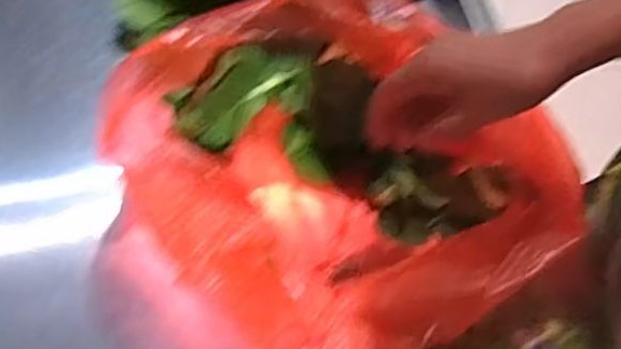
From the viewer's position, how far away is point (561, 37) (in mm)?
388

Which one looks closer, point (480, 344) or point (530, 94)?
point (530, 94)

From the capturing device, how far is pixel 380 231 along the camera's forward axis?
1.975ft

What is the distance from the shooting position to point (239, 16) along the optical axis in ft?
1.603

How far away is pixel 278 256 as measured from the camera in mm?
432

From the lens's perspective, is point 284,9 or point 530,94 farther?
point 284,9

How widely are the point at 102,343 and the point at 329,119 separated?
0.251 metres

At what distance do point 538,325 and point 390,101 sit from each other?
232mm

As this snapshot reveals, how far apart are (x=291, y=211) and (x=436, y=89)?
8.87 inches

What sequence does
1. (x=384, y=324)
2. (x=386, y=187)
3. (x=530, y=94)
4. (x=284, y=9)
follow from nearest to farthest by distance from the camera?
1. (x=530, y=94)
2. (x=384, y=324)
3. (x=284, y=9)
4. (x=386, y=187)

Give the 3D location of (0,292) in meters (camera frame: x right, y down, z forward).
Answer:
(-0.225, 0.085, 0.514)

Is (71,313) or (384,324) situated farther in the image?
(71,313)

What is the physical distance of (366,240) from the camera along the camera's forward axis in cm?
61.2

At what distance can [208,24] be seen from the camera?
1.585ft

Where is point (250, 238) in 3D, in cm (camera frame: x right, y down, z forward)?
(-3.6, 4.0, 41.8)

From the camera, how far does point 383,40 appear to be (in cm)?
51.0

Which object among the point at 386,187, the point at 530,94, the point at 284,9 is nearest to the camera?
the point at 530,94

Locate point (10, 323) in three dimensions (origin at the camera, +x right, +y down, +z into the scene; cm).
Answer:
(-21.5, 10.7, 50.9)

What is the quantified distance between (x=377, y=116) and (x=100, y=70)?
302 mm

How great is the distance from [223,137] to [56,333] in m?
0.201

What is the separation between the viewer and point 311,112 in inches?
22.71

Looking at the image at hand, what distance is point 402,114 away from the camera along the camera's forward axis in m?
0.440

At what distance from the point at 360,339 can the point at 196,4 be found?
0.351 metres
